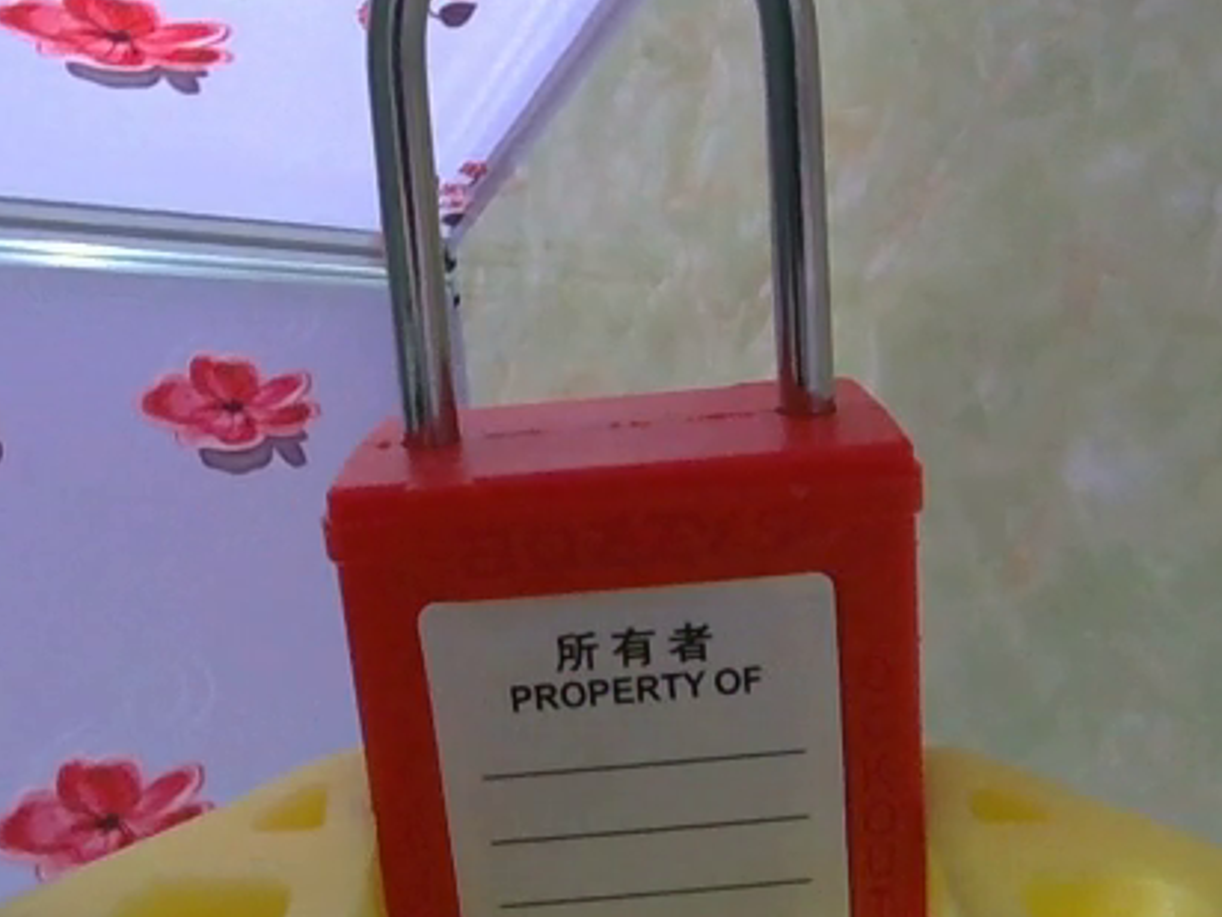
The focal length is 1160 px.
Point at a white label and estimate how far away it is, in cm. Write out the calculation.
Position in the image: (639, 740)
Endpoints: (446, 801), (840, 771)
Apparent size = √((840 − 446)² + (801 − 771)²) = 395 px
Actual size ≈ 2.7 cm
Distance = focal length × actual size ÷ apparent size = 1160 × 2.7 ÷ 395 = 7.9 cm
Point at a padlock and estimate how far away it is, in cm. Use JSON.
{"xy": [633, 612], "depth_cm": 7.5}
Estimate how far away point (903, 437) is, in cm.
7.5
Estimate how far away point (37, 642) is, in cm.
70.4
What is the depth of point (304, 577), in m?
0.792
